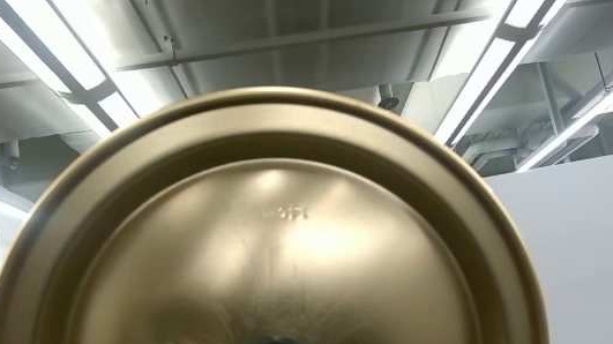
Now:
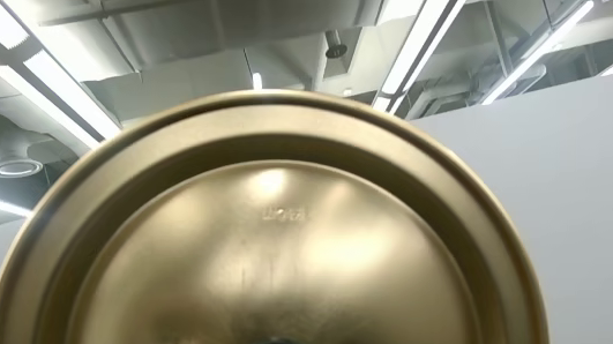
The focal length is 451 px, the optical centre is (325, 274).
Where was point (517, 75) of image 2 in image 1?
[568, 134]
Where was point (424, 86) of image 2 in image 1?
[471, 140]
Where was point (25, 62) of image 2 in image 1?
[100, 102]
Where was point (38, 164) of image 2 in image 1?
hidden
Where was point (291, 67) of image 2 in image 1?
hidden
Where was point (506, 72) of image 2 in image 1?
[556, 130]
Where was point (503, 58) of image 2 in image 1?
[554, 117]
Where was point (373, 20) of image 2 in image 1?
[426, 76]
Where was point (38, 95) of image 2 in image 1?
[106, 131]
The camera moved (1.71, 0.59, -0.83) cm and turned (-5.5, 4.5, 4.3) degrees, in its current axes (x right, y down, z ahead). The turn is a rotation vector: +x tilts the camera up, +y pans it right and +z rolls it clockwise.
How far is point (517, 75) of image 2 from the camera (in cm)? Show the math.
Match in image 1: (568, 134)
Lens distortion: small
Without the rotation = (568, 134) rotated by (5.5, -4.5, -4.3) degrees = (519, 75)
Disparity in x = 519 - 517 = 2 px, too small to triangulate
Depth by eye ≈ 294.0 cm
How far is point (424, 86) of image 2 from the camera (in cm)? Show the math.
Match in image 1: (471, 140)
Lens distortion: small
Without the rotation = (471, 140) rotated by (5.5, -4.5, -4.3) degrees = (425, 85)
Disparity in x = 425 - 424 = 1 px, too small to triangulate
Depth by eye ≈ 325.3 cm
